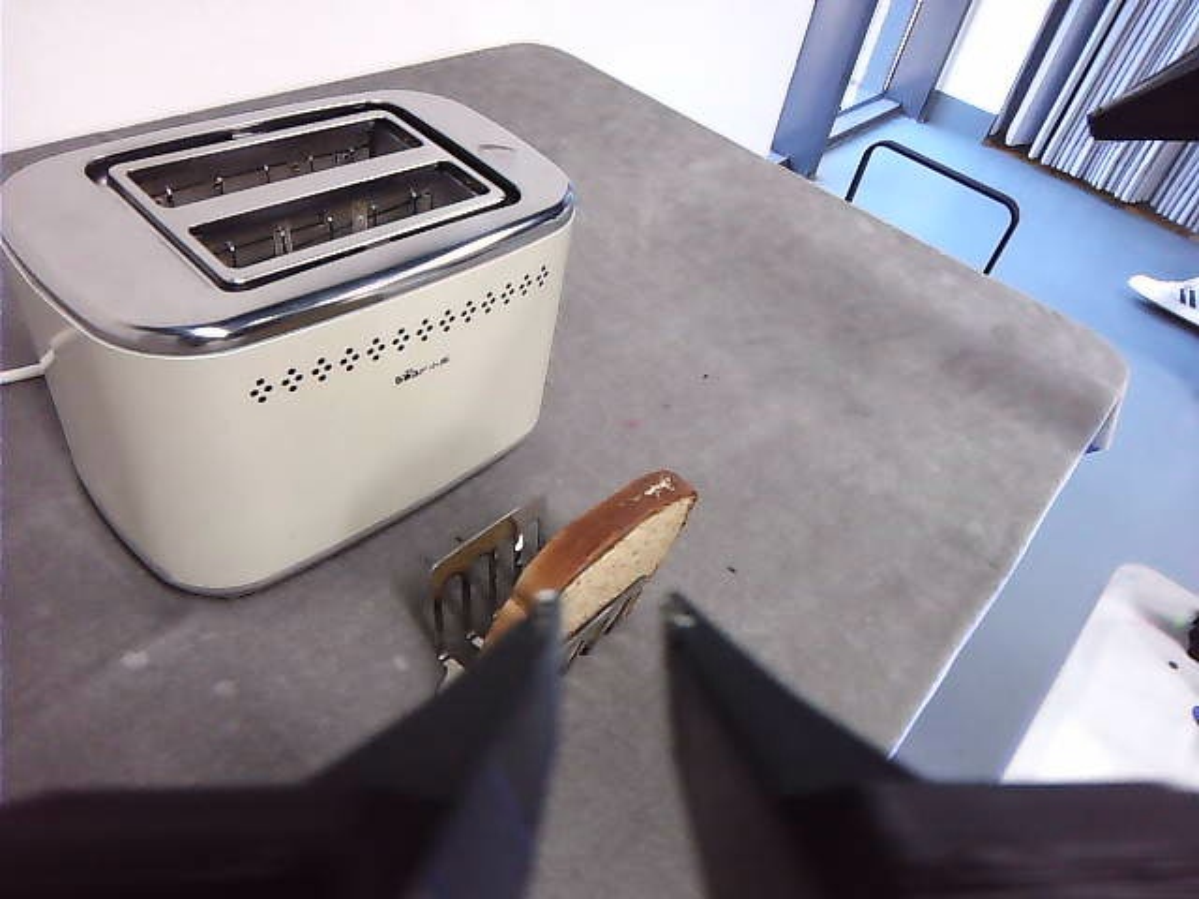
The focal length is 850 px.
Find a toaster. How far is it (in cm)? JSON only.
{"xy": [280, 375], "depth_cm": 34.9}
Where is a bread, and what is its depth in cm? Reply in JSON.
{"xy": [611, 542], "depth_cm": 33.6}
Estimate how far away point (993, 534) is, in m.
0.59
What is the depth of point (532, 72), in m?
1.01
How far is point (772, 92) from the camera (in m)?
1.68
